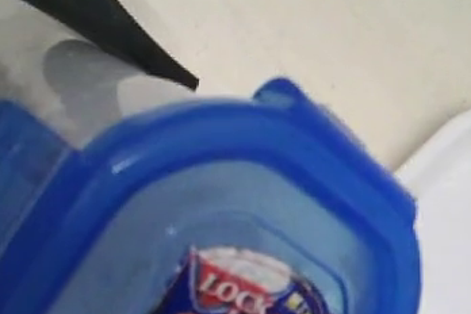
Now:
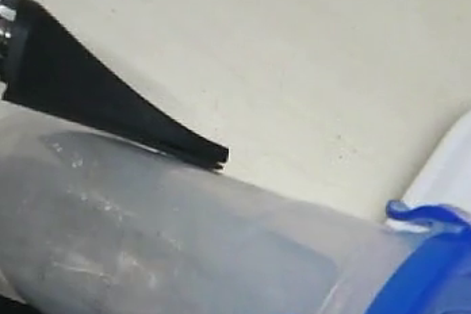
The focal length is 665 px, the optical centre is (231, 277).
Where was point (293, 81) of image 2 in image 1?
[292, 38]
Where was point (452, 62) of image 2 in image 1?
[461, 56]
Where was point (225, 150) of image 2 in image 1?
[194, 80]
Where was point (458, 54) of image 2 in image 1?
[468, 49]
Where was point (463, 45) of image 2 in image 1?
out of view
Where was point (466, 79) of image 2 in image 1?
out of view
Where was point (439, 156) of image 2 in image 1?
[426, 150]
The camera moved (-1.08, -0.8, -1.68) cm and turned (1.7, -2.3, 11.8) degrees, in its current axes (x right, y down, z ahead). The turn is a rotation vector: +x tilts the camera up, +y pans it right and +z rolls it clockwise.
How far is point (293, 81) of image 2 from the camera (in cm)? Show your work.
In image 1: (292, 38)
Lens distortion: small
Without the rotation = (292, 38) rotated by (-1.7, 2.3, -11.8) degrees = (270, 49)
Disparity in y = 49 - 81 = -32 px
Pixels from centre = 49 - 277 = -228 px
Depth = (focal length × move down - pixels from centre × move ahead) / disparity = (665 × (-0.8) - (-228) × (-1.68)) / (-32) = (-532 - 383.04) / (-32) = -915.04 / (-32) = 28.6 cm
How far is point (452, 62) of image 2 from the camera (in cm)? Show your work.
In image 1: (461, 56)
Lens distortion: small
Without the rotation = (461, 56) rotated by (-1.7, 2.3, -11.8) degrees = (440, 30)
Disparity in y = 30 - 62 = -32 px
Pixels from centre = 30 - 277 = -247 px
Depth = (focal length × move down - pixels from centre × move ahead) / disparity = (665 × (-0.8) - (-247) × (-1.68)) / (-32) = (-532 - 414.96) / (-32) = -946.96 / (-32) = 29.6 cm
